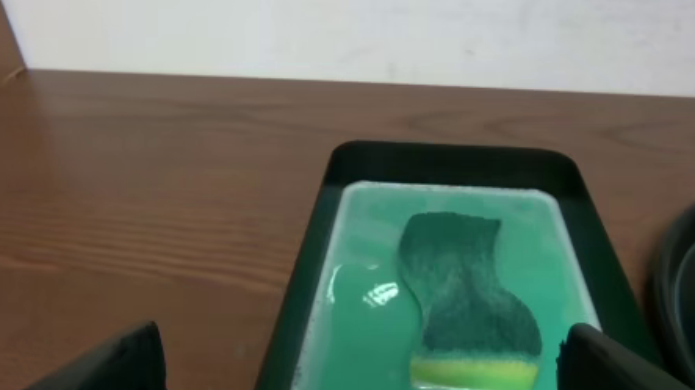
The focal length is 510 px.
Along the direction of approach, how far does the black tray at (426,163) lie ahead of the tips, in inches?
11.8 inches

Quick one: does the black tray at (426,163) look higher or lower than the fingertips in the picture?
higher

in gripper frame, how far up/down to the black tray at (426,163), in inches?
4.1 inches down

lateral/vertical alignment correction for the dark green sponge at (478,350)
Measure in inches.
2.3 inches to the right / 4.7 inches down

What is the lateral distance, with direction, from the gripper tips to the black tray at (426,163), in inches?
2.0 inches to the right

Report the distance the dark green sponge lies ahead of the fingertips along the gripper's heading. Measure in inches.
4.6 inches

